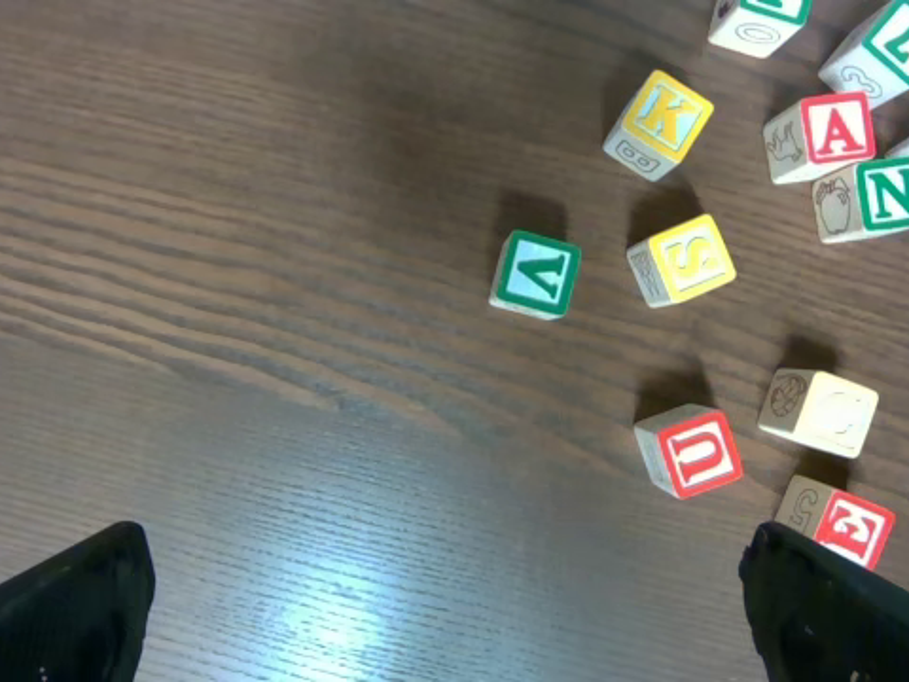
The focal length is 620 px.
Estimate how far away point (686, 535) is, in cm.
28.6
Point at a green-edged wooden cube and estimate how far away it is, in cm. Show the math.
Position in the image: (540, 262)
Opposite edges: (526, 313), (546, 237)
Size in pixels = √((546 − 526)² + (313 − 237)²) = 79 px
True size ≈ 3.2 cm
Distance from the camera = focal length × true size ÷ size in pixels = 620 × 3.2 ÷ 79 = 25.1 cm
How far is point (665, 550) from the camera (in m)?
0.286
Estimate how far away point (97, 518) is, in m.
0.282
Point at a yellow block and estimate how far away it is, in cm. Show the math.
Position in the image: (671, 112)
Opposite edges: (636, 97), (697, 135)
Size in pixels = √((697 − 636)² + (135 − 97)²) = 72 px
True size ≈ 3.1 cm
Distance from the camera = focal length × true size ÷ size in pixels = 620 × 3.1 ÷ 72 = 26.7 cm
